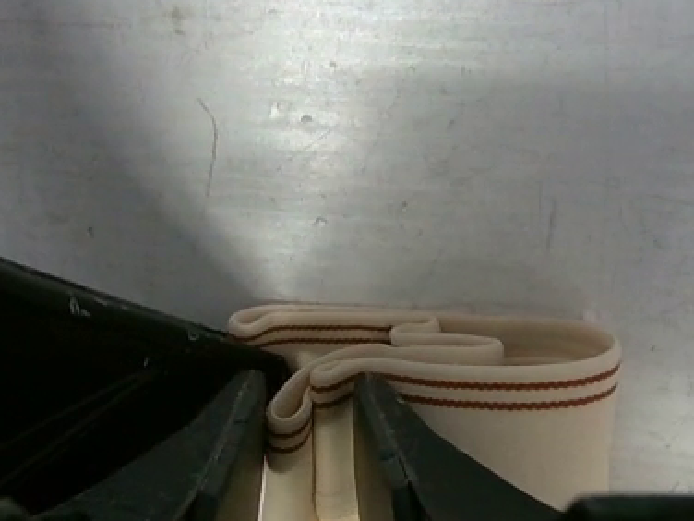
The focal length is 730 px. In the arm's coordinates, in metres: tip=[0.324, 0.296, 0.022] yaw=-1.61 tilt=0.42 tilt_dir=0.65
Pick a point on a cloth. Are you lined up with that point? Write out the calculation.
Cloth: pixel (517, 388)
Spot straight below the gripper: (299, 367)
Offset right in the image ≈ 0.044 m
Offset up in the image ≈ 0.007 m (measured parallel to the ground, though from here the point appears below the landing spot)
Image right, in the arm's axes = (cos(yaw), sin(yaw)) = (cos(-1.61), sin(-1.61)) = (-0.039, -0.999)
Image up, in the arm's axes = (-sin(yaw), cos(yaw)) = (0.999, -0.039)
Move = offset right × image right + offset up × image up = 0.044 × (-0.039, -0.999) + 0.007 × (0.999, -0.039) = (0.005, -0.044) m
Goal = tip + move = (0.324, 0.296) + (0.005, -0.044) = (0.329, 0.252) m
Length of the move = √(0.005² + (-0.044)²) = 0.044 m
Lined up (within 0.02 m)? 0.044 ≥ 0.02, so no
